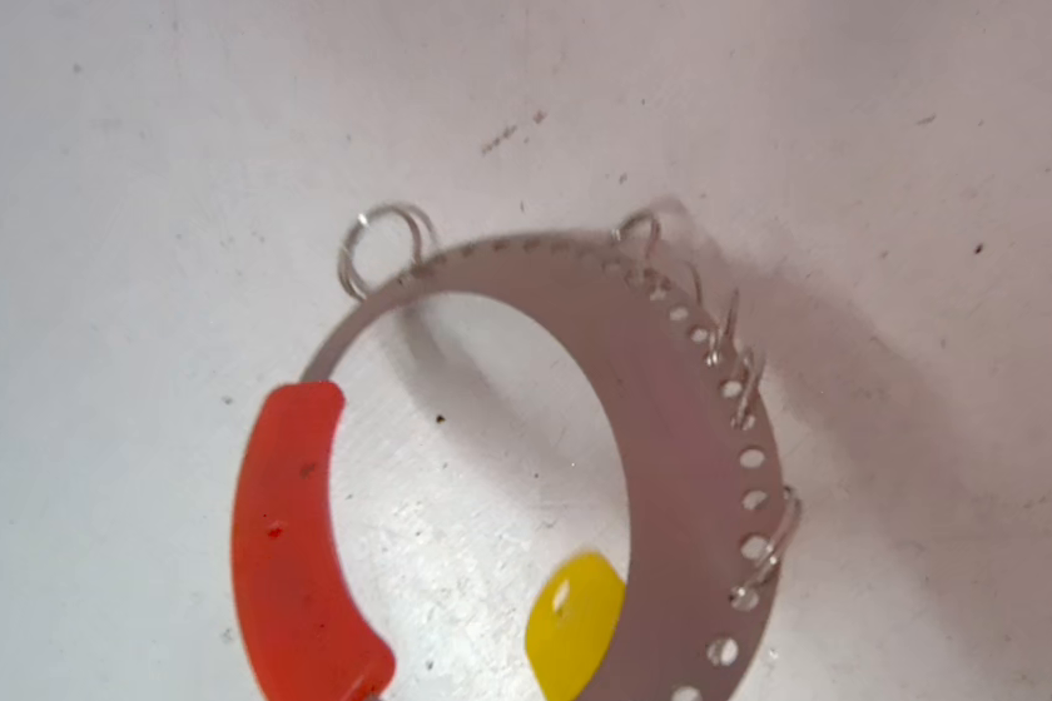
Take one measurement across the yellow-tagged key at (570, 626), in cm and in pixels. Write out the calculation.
Real size ≈ 3.1 cm
Opposite edges: (540, 688), (605, 558)
Size in the image = √((605 − 540)² + (688 − 558)²) = 145 px
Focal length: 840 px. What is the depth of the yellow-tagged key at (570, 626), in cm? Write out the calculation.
Distance = focal length × real size ÷ size in the image = 840 × 3.1 ÷ 145 = 18.0 cm
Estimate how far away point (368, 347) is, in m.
0.209
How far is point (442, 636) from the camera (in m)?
0.199
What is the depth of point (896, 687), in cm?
17.6
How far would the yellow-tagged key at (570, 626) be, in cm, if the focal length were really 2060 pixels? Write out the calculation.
Distance = focal length × real size ÷ size in the image = 2060 × 3.1 ÷ 145 = 44.0 cm
